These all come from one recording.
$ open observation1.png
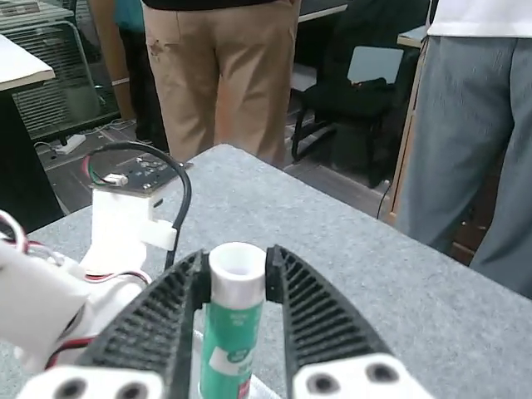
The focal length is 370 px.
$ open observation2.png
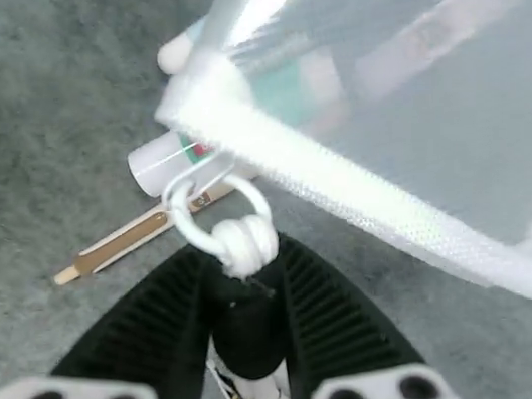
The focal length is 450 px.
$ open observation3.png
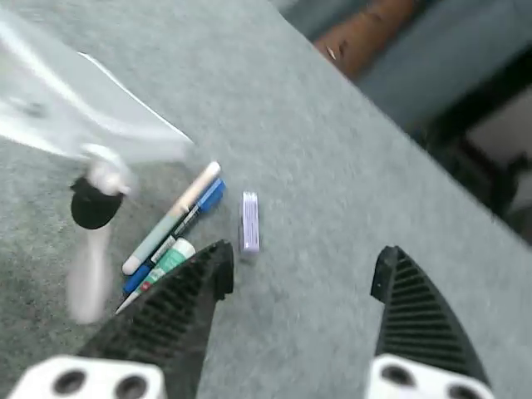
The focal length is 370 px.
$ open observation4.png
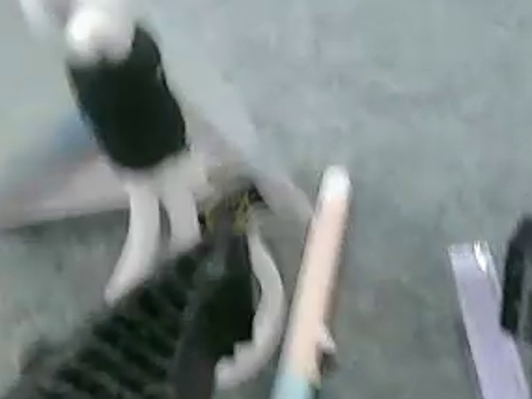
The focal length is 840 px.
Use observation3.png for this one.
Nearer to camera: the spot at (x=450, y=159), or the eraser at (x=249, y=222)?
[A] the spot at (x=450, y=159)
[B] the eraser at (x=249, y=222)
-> B
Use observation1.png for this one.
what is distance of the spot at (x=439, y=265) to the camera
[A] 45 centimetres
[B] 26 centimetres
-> A
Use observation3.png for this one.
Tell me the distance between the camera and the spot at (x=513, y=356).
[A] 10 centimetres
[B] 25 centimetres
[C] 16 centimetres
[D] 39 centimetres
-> D
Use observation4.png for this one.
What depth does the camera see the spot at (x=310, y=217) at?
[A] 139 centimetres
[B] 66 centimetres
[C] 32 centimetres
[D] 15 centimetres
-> C
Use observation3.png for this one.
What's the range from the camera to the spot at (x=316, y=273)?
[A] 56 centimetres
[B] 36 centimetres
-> B
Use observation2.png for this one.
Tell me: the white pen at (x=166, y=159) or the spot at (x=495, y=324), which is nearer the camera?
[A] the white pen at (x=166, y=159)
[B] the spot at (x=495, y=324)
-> A
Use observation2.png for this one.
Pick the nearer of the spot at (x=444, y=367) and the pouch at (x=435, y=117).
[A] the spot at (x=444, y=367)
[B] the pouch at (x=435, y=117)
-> B
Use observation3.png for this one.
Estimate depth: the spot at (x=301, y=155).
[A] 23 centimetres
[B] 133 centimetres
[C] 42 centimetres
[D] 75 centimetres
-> C
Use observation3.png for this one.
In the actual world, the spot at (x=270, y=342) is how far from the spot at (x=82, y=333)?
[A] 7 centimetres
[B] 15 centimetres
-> B
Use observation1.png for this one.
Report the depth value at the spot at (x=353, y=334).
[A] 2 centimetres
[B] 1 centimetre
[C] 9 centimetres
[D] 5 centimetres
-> C
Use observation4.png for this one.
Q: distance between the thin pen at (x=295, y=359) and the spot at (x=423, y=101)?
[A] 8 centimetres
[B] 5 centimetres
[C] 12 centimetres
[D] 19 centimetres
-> C
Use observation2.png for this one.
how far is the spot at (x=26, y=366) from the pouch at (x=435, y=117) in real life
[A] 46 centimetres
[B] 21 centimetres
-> B
